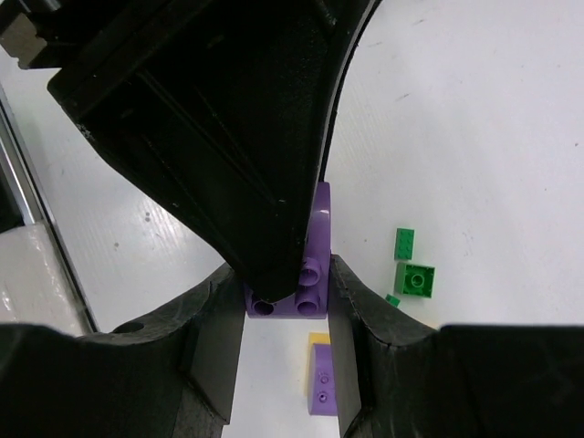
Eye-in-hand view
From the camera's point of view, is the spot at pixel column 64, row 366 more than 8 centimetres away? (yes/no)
No.
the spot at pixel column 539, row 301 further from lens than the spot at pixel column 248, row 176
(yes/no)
Yes.
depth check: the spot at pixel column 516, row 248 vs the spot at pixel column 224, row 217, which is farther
The spot at pixel column 516, row 248.
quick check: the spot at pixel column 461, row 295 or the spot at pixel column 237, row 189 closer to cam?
The spot at pixel column 237, row 189.
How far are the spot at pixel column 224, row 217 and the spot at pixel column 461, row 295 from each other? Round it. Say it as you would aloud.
Thirty-five centimetres.
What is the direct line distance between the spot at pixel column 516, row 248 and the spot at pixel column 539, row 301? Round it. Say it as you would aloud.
Six centimetres.
